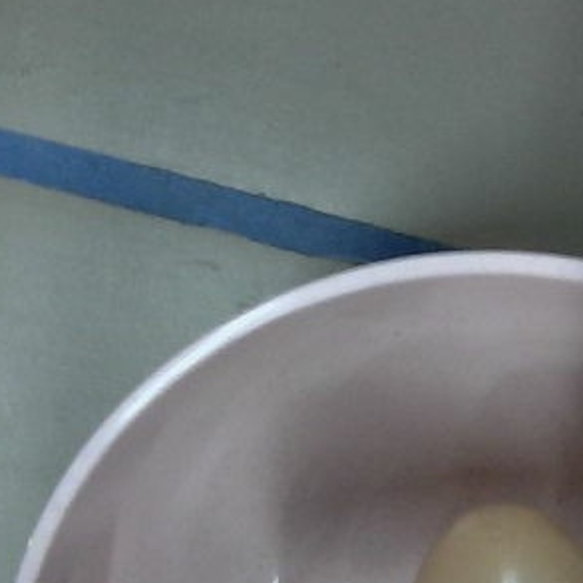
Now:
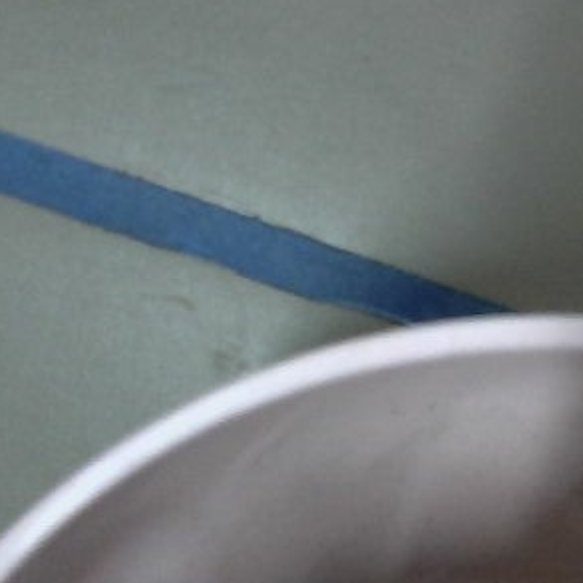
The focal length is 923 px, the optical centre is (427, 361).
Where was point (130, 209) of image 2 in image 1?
[163, 196]
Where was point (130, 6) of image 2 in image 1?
[152, 39]
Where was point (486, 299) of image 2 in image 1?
[441, 243]
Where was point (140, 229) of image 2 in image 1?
[172, 211]
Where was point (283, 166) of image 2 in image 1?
[279, 153]
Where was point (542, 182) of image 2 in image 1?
[480, 150]
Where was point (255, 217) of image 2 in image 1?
[260, 195]
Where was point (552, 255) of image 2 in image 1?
[493, 206]
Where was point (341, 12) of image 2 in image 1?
[314, 31]
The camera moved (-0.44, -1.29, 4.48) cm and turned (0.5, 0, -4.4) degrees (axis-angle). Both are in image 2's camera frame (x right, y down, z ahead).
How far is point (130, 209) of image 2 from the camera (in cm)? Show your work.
Same point in image 1: (163, 196)
Lens distortion: small
Without the rotation = (163, 196) rotated by (-0.5, 0, 4.4) degrees = (177, 185)
Shift in x = 177 - 130 = 47 px
Pixels from centre = 177 - 427 = -250 px
Depth = (focal length * move right - pixels from centre * move ahead) / shift = (923 * (-0.44) - (-250) * 4.48) / 47 = (-406.12 - (-1120)) / 47 = 713.88 / 47 = 15.2 cm
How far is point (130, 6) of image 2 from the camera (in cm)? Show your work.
Same point in image 1: (152, 39)
Lens distortion: small
Without the rotation = (152, 39) rotated by (-0.5, 0, 4.4) degrees = (178, 28)
Shift in x = 178 - 130 = 48 px
Pixels from centre = 178 - 427 = -249 px
Depth = (focal length * move right - pixels from centre * move ahead) / shift = (923 * (-0.44) - (-249) * 4.48) / 48 = (-406.12 - (-1115.52)) / 48 = 709.4 / 48 = 14.8 cm
